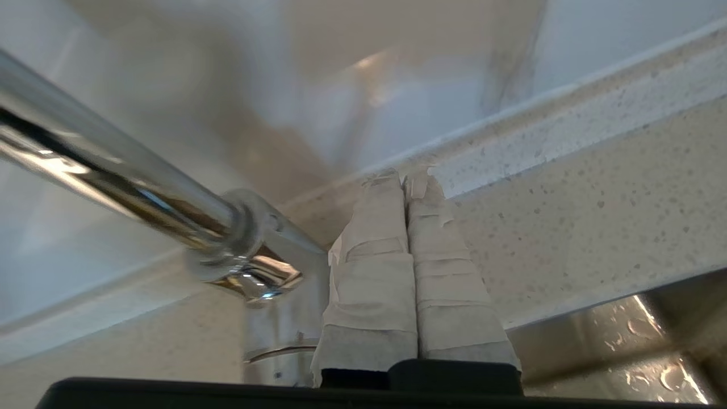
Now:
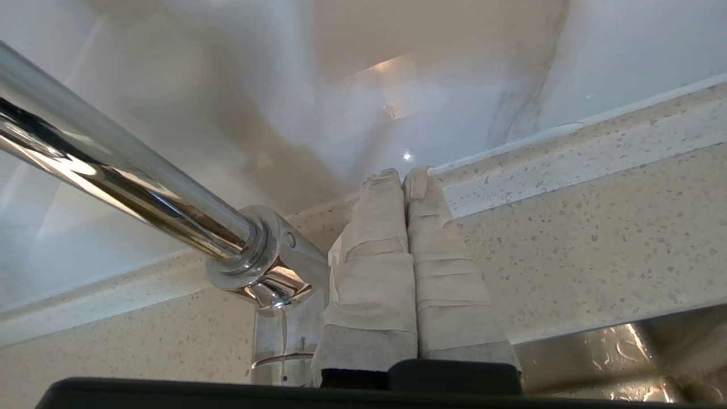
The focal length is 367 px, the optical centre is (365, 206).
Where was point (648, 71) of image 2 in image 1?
[647, 19]
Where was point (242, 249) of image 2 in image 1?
[222, 236]
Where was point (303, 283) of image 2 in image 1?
[293, 271]
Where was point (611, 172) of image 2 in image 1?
[612, 135]
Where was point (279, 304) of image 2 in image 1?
[268, 295]
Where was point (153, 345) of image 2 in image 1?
[140, 357]
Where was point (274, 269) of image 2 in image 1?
[260, 258]
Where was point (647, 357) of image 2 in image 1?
[661, 332]
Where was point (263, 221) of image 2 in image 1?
[245, 205]
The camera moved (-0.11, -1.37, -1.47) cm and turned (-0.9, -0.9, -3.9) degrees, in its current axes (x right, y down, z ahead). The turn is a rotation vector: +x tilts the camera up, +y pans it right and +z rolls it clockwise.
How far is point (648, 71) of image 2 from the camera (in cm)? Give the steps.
In image 1: (647, 19)
Lens distortion: small
Corrected for the turn = (647, 19) rotated by (0.9, 0.9, 3.9) degrees = (671, 30)
Shift in y = 30 - 71 = -41 px
Pixels from centre = 30 - 206 = -176 px
Depth = (focal length * move down - pixels from centre * move ahead) / shift = (367 * (-1.37) - (-176) * (-1.47)) / (-41) = (-502.79 - 258.72) / (-41) = -761.51 / (-41) = 18.6 cm
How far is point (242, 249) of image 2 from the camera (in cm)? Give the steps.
In image 1: (222, 236)
Lens distortion: small
Corrected for the turn = (222, 236) rotated by (0.9, 0.9, 3.9) degrees = (227, 221)
Shift in y = 221 - 249 = -28 px
Pixels from centre = 221 - 206 = 15 px
Depth = (focal length * move down - pixels from centre * move ahead) / shift = (367 * (-1.37) - 15 * (-1.47)) / (-28) = (-502.79 - (-22.05)) / (-28) = -480.74 / (-28) = 17.2 cm
